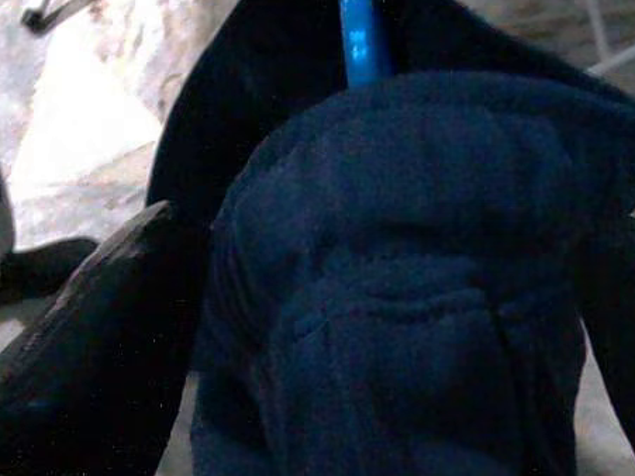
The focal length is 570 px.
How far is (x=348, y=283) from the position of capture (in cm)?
9.2

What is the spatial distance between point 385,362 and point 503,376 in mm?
20

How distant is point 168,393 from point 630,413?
6.9cm

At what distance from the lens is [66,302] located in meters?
0.072

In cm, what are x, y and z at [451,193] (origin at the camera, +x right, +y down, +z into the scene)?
(2.2, -0.7, 9.2)

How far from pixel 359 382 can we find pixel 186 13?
1037 mm

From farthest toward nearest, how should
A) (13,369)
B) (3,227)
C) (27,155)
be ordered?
(27,155), (3,227), (13,369)

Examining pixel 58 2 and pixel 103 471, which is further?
pixel 58 2

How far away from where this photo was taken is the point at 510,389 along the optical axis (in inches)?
3.58

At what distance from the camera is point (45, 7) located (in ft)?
3.153

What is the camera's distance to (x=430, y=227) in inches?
3.61

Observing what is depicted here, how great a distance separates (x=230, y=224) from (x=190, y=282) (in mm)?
20

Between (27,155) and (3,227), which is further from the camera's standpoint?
(27,155)

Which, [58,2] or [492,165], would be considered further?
[58,2]

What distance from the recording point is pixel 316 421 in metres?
0.090

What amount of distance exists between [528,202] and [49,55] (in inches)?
39.97

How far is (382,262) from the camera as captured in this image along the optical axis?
0.092 meters

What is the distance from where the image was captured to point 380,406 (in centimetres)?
8.5

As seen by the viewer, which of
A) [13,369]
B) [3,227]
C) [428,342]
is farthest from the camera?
[3,227]

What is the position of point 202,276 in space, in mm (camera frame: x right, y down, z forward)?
(-19, 6, 95)

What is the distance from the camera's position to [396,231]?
9.2 centimetres

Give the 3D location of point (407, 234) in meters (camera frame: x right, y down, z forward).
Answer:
(0.015, -0.001, 0.092)
